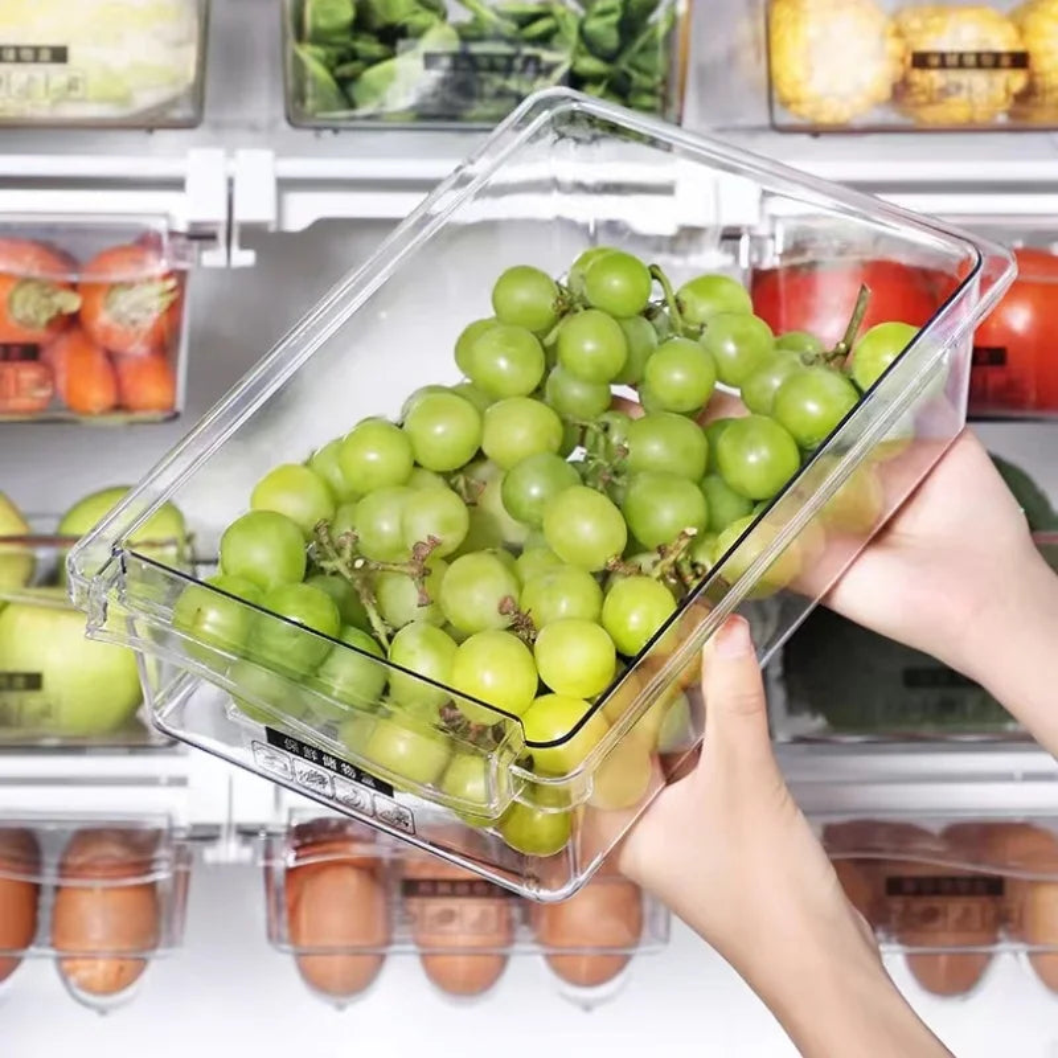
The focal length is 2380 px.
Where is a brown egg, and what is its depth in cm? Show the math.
Position in the image: (105, 909)
Endpoints: (97, 995), (114, 829)
Apparent span = √((114 - 97)² + (995 - 829)²) = 167 px
True span ≈ 5.7 cm
Depth = focal length · true span / apparent span = 2380 · 5.7 / 167 = 81.2 cm
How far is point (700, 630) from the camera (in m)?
0.601
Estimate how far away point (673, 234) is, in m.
0.716
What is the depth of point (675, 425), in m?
0.618
